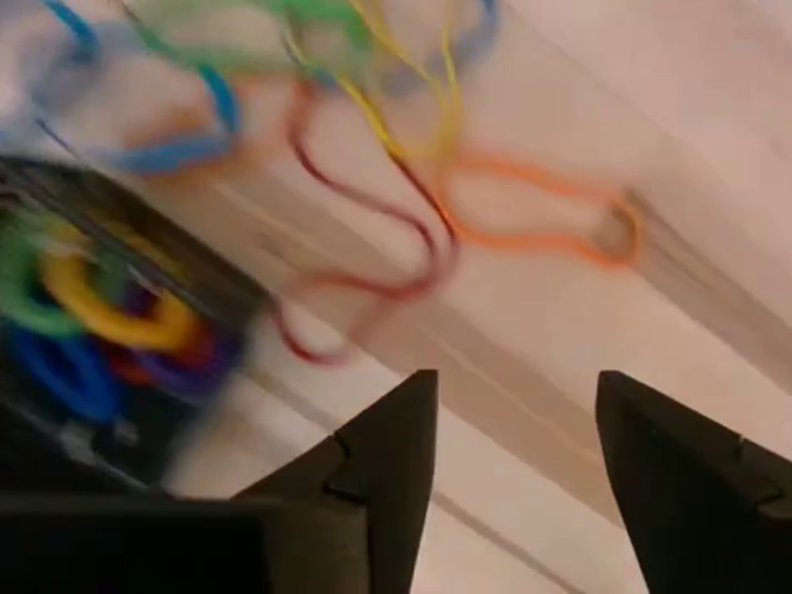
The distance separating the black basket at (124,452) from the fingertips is 8.1 inches.
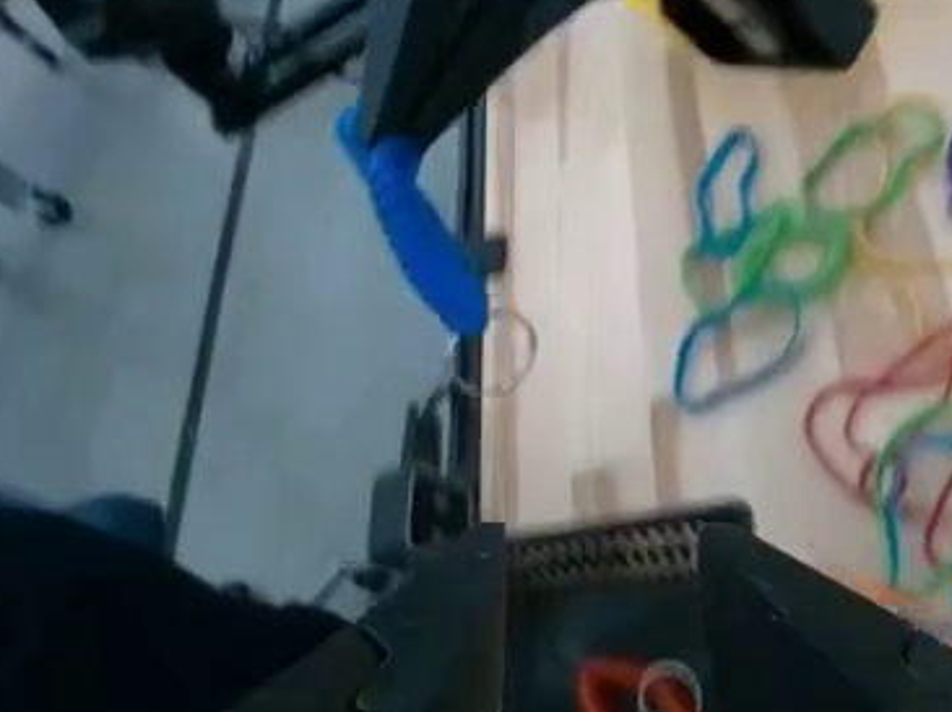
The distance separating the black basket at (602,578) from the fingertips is 10.3 inches.
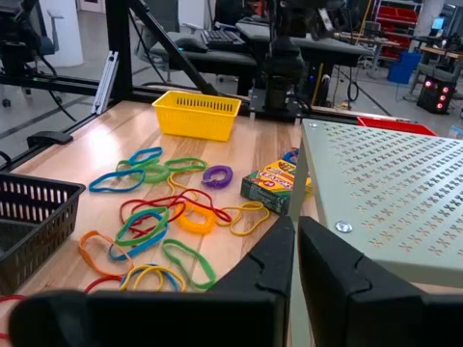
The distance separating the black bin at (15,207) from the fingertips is 13.7 inches.
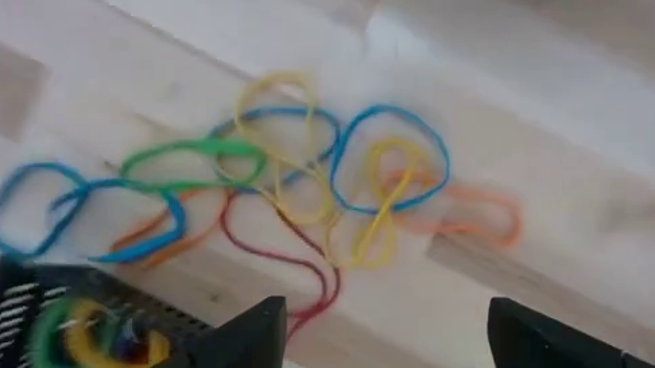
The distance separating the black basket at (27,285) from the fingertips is 7.5 inches.
